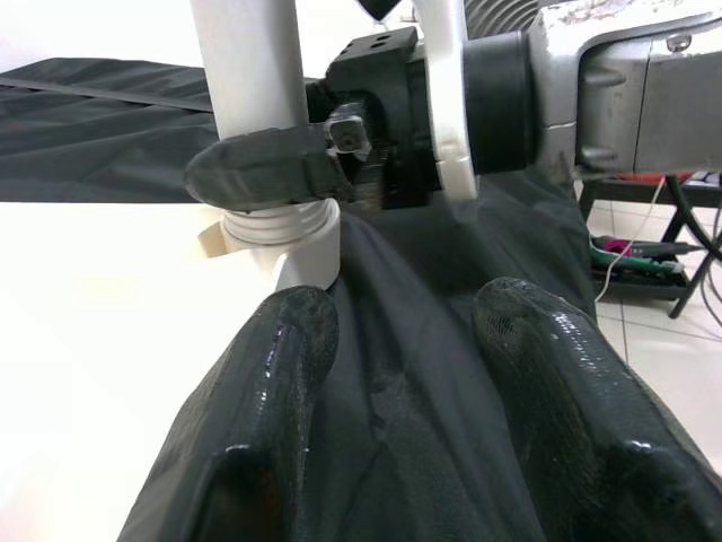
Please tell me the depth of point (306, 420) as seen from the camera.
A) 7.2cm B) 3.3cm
A
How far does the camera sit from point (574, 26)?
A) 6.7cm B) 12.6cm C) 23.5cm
B
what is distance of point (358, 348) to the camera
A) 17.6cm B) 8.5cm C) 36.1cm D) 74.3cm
A
